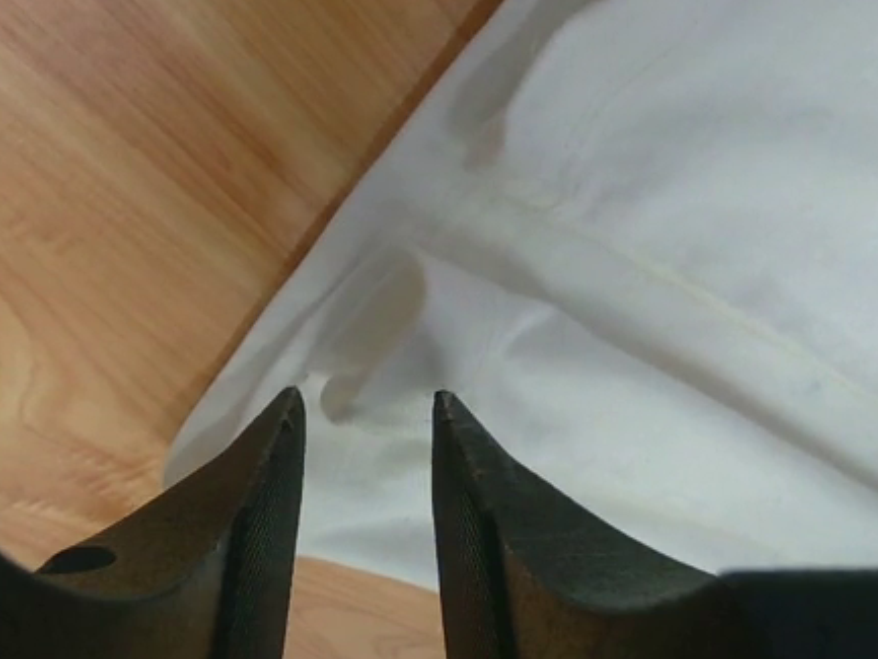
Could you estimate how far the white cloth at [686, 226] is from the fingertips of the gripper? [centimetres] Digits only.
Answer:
7.5
